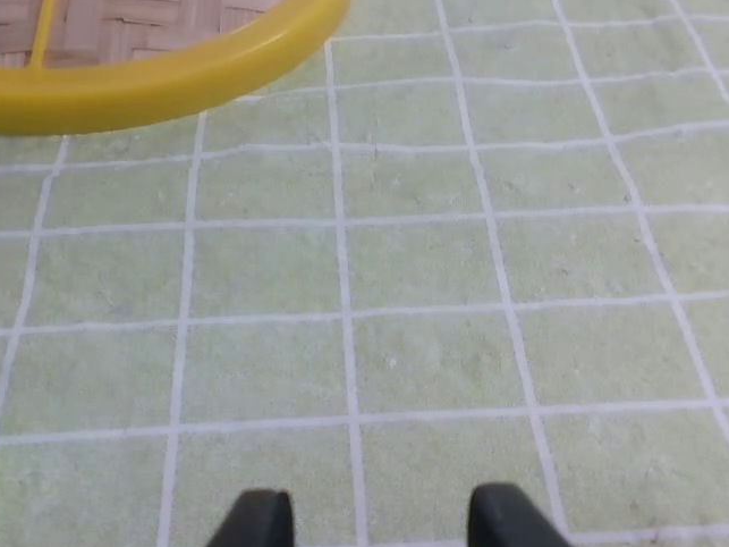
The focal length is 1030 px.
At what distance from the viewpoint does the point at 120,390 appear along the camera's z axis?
28.3 centimetres

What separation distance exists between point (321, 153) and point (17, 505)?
16.3cm

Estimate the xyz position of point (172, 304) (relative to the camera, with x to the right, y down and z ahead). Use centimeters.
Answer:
(-5.8, 0.9, 30.8)

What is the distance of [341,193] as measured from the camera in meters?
0.345

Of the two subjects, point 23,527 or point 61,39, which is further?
point 61,39

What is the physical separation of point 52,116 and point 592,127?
0.193m

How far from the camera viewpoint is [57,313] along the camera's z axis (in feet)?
1.002

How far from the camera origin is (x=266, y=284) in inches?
12.36

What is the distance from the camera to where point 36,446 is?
269 millimetres

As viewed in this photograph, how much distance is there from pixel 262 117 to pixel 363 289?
0.098 metres

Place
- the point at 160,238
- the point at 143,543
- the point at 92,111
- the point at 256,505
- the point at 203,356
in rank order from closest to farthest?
the point at 256,505 < the point at 143,543 < the point at 203,356 < the point at 160,238 < the point at 92,111

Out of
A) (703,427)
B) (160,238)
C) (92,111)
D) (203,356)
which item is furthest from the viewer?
(92,111)

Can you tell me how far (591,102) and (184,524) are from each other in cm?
22.1

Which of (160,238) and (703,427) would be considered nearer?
(703,427)

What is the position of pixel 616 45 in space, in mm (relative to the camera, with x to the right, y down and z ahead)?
(99, -89, 410)

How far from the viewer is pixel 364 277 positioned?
0.315 meters

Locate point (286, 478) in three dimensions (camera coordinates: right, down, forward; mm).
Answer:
(-20, 52, 261)

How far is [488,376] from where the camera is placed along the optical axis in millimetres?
286

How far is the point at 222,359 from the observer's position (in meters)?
0.292

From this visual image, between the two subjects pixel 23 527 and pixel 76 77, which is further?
pixel 76 77

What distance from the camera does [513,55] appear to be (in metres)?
0.407

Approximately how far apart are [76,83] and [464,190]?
0.143 meters

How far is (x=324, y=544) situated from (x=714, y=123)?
0.715 feet
